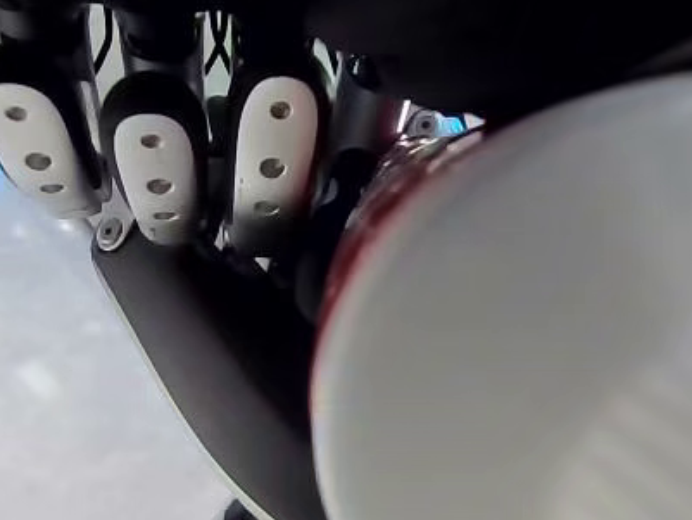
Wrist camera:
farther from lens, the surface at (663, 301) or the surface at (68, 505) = surface at (68, 505)
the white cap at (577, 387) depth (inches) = 2.1
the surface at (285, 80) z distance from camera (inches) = 3.0
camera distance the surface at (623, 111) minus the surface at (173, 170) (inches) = -2.2
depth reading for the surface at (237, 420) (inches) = 4.3
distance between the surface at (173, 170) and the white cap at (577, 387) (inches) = 3.2
